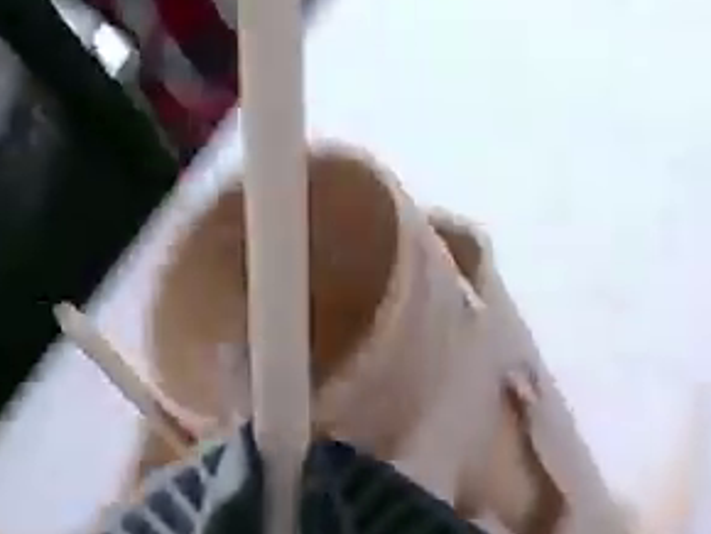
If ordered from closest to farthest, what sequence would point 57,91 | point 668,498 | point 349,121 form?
1. point 668,498
2. point 349,121
3. point 57,91

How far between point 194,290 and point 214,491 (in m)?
0.170

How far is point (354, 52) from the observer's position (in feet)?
1.774

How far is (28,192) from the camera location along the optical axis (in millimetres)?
721

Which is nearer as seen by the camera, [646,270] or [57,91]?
[646,270]

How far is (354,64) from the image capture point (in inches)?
21.12

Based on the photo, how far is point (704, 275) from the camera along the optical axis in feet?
1.310

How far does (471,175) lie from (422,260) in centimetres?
22.8

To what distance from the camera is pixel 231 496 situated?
0.381ft

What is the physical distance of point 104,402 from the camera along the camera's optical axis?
0.516m

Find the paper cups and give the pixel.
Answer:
(317,292)

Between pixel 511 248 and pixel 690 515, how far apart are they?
5.01 inches

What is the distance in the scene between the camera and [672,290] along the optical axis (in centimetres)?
40.3

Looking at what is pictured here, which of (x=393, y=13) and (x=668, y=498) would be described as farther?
(x=393, y=13)

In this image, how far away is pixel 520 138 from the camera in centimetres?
46.6

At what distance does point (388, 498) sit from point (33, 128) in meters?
0.652

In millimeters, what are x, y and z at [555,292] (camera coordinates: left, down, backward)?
(-76, 10, -425)

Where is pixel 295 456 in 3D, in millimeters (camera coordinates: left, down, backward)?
(7, 23, -133)

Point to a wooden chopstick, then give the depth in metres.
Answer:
(268, 94), 0.120 metres
